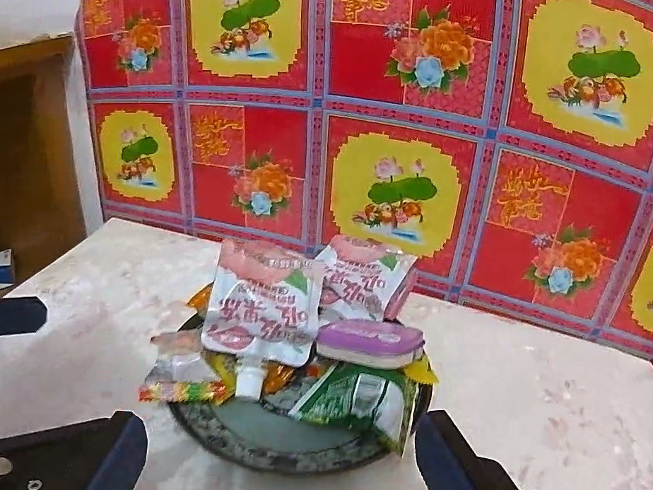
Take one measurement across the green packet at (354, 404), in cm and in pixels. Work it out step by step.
Actual size: about 3.6 cm
Edge pixels: (347, 428), (367, 367)
Size in pixels = sqrt((367 - 347)^2 + (428 - 367)^2) = 64 px
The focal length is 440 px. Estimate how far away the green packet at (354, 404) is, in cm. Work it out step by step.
Distance from the camera = focal length * actual size / size in pixels = 440 * 3.6 / 64 = 24.8 cm
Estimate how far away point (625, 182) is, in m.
0.255
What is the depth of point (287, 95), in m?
0.354
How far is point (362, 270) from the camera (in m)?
0.318
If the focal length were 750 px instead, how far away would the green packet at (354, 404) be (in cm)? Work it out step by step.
Distance from the camera = focal length * actual size / size in pixels = 750 * 3.6 / 64 = 42.2 cm
